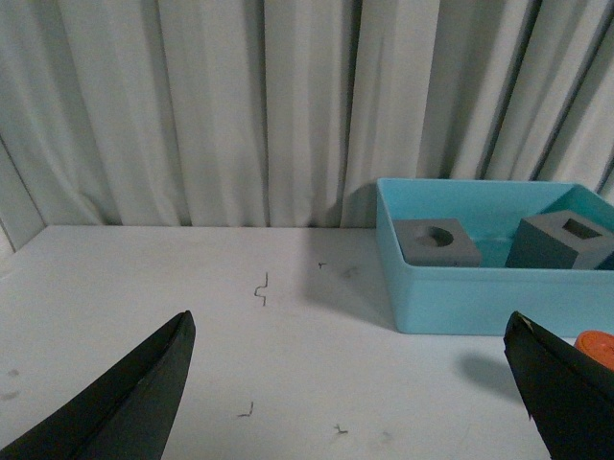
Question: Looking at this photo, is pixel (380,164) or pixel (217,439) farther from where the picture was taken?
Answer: pixel (380,164)

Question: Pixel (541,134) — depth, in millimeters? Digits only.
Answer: 561

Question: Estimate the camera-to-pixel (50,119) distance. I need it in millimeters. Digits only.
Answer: 553

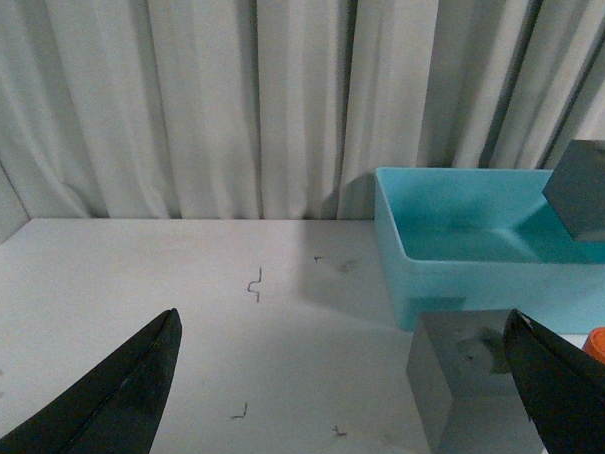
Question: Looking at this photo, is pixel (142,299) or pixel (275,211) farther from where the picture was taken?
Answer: pixel (275,211)

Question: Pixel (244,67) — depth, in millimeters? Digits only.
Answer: 526

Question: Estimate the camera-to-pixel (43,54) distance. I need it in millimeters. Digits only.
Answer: 519

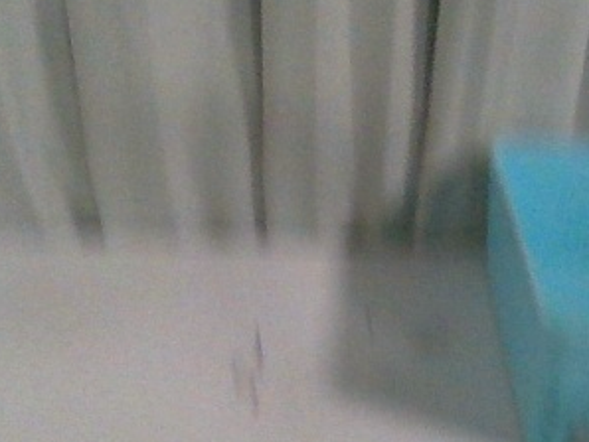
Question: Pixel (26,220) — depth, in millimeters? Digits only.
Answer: 656

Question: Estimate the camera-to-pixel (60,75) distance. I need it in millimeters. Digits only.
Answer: 598

